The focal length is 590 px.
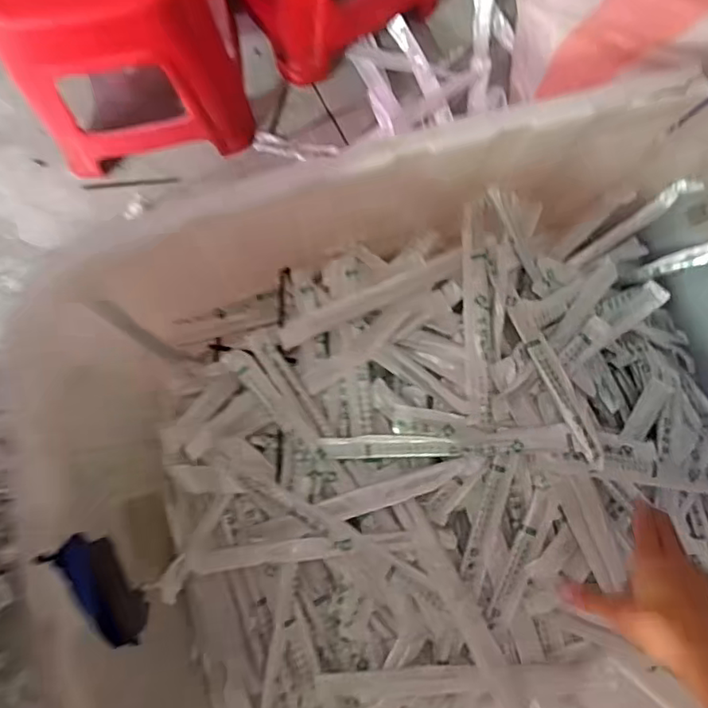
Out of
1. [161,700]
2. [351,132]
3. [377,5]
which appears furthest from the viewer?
[351,132]

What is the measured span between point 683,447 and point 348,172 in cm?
47.6

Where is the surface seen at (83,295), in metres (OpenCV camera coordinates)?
(-0.228, -0.050, 0.489)

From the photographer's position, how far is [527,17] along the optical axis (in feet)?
2.65

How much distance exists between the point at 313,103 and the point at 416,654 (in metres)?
0.79

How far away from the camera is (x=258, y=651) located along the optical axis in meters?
0.62

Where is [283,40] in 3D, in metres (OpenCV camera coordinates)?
(-0.105, -0.468, 0.836)

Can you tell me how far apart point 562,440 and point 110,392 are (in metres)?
0.43

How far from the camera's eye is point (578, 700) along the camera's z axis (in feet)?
1.91

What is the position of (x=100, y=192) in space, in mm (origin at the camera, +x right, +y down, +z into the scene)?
(-403, -257, 909)

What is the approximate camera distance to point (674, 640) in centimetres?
41.1

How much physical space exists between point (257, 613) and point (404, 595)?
0.15 m

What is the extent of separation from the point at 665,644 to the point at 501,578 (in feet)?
0.64

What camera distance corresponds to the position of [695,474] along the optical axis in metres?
0.64

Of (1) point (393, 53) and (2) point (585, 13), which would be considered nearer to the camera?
(2) point (585, 13)

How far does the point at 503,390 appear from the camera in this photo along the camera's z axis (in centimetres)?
59.4

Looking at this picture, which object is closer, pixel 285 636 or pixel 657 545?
pixel 657 545

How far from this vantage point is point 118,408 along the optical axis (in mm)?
571

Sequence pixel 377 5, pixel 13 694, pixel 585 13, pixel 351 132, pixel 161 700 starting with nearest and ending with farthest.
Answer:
pixel 13 694 → pixel 161 700 → pixel 585 13 → pixel 377 5 → pixel 351 132

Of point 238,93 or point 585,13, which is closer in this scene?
point 585,13

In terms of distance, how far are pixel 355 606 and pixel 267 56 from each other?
2.701 feet

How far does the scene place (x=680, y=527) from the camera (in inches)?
25.14

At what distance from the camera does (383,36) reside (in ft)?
3.06
